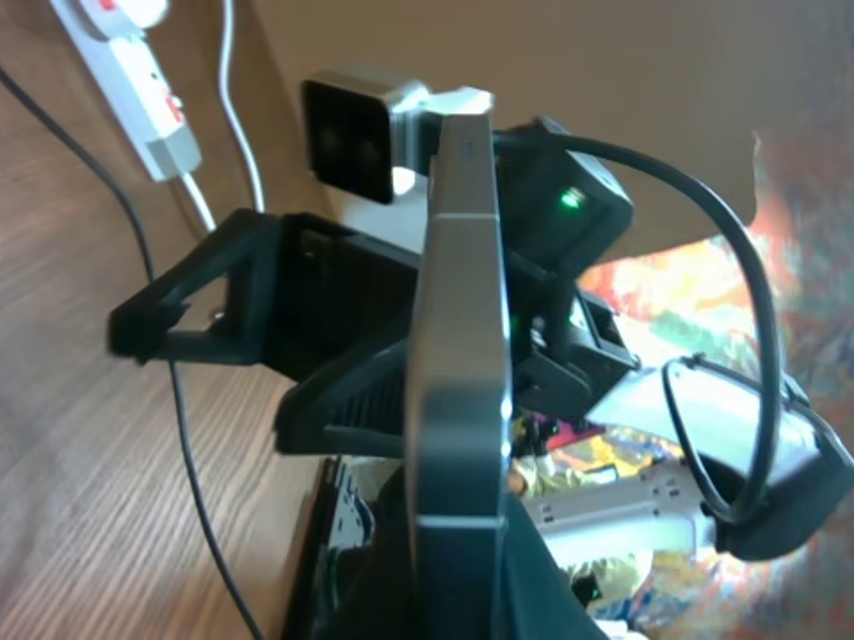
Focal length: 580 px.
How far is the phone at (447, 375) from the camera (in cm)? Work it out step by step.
True span ≈ 1.0 cm
Opposite edges: (408, 375), (511, 375)
Apparent span = 511 - 408 = 103 px
Depth = focal length * true span / apparent span = 580 * 1.0 / 103 = 5.6 cm
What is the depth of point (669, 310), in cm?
268.7
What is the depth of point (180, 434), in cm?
39.8
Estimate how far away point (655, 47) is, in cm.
78.3
